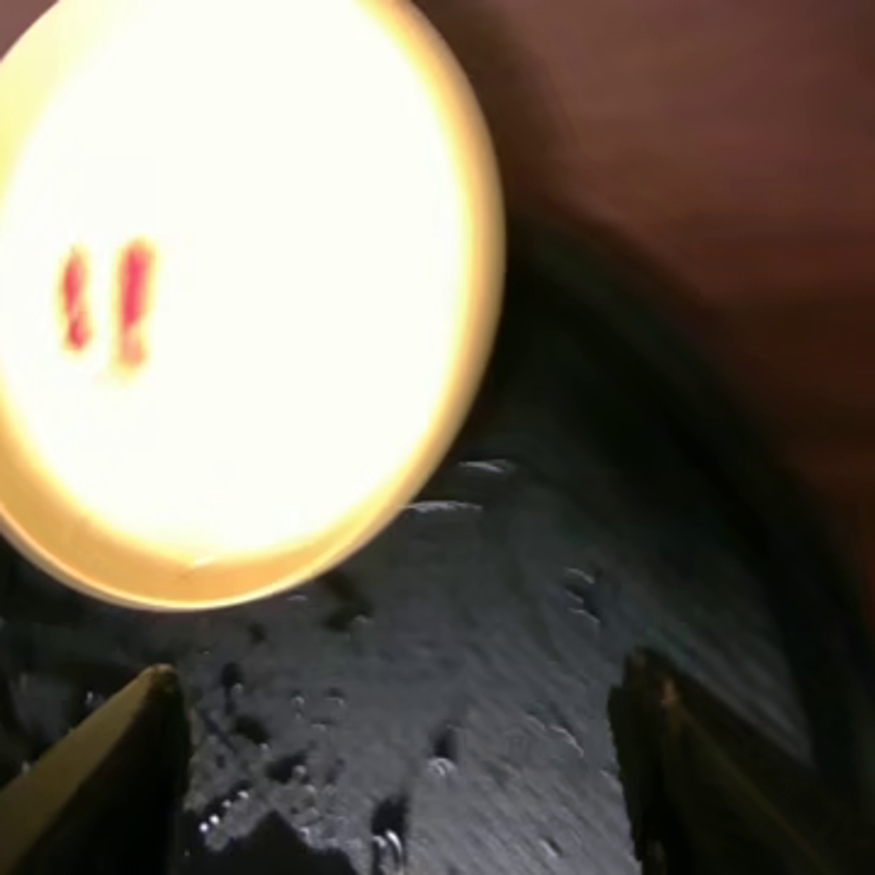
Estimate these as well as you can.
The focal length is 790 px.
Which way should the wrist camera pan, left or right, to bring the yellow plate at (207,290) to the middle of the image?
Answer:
Left
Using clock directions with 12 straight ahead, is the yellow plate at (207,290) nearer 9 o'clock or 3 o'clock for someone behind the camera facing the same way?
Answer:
9 o'clock
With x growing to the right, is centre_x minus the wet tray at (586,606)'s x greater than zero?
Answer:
No
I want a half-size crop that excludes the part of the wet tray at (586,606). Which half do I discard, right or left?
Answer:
Right
